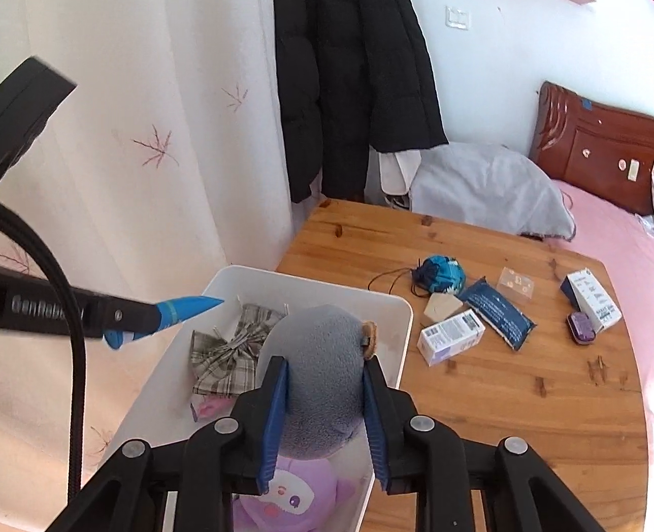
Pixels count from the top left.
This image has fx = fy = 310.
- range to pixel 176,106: 27.9 cm
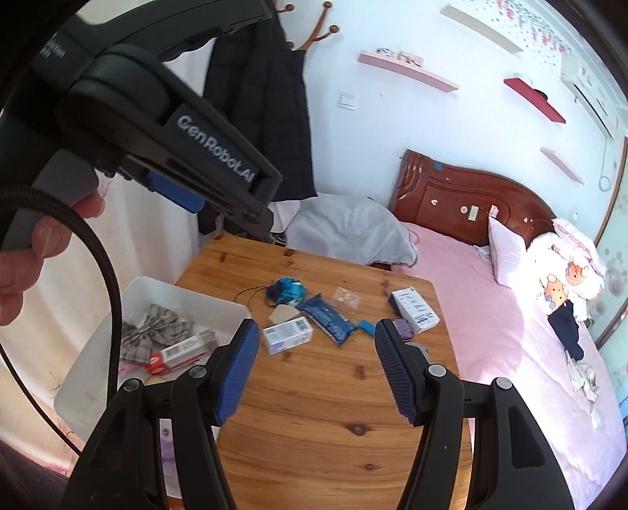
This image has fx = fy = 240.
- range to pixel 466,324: 67.6 cm
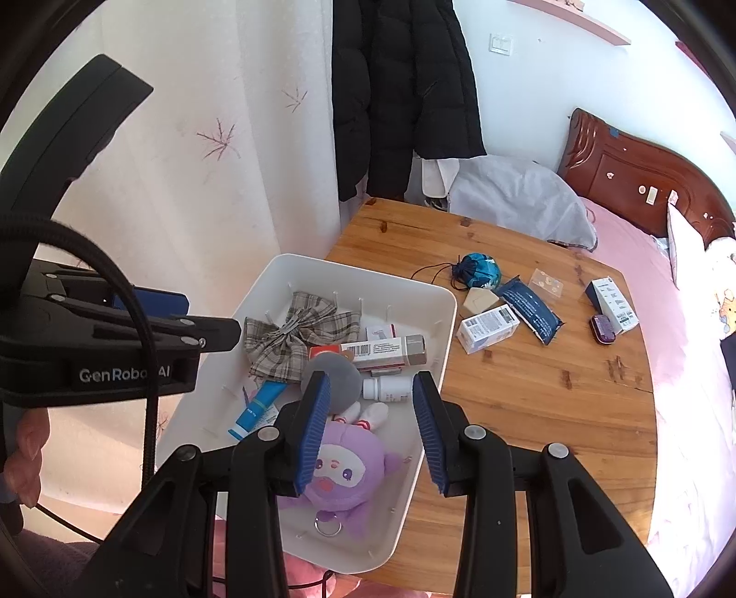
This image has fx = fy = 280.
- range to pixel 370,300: 35.2 cm
